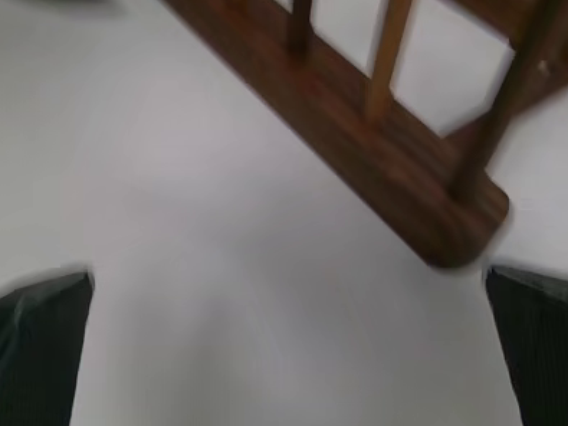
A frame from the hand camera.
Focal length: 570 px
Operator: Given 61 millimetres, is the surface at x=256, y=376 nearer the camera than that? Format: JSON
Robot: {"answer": false}
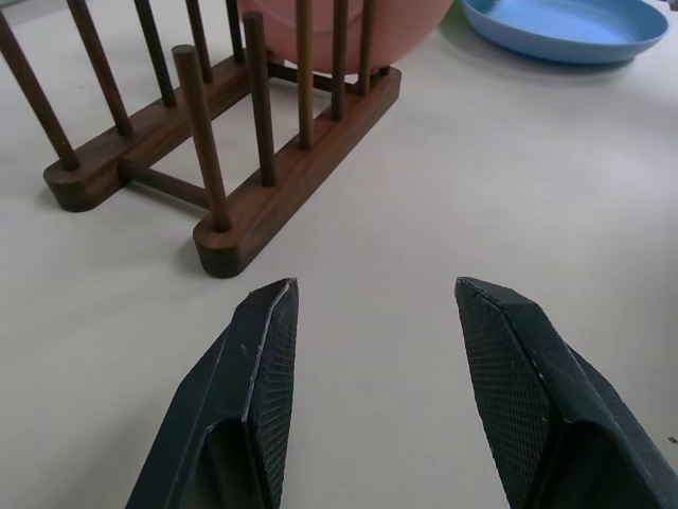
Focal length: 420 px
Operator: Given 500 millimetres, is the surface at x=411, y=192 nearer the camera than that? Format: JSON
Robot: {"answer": true}
